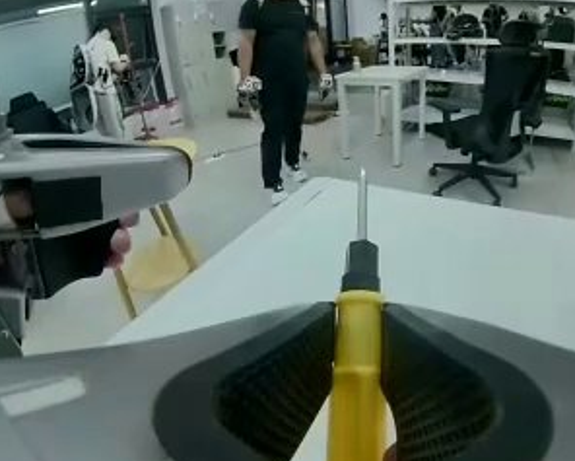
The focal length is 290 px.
Between the spot at (245,216) and the spot at (263,59), the more distant from the lens is the spot at (245,216).
Given the spot at (434,160) and the spot at (383,261), the farther one from the lens is the spot at (434,160).
From the camera's viewpoint, the farther of the spot at (552,179) and the spot at (486,129) is the spot at (552,179).
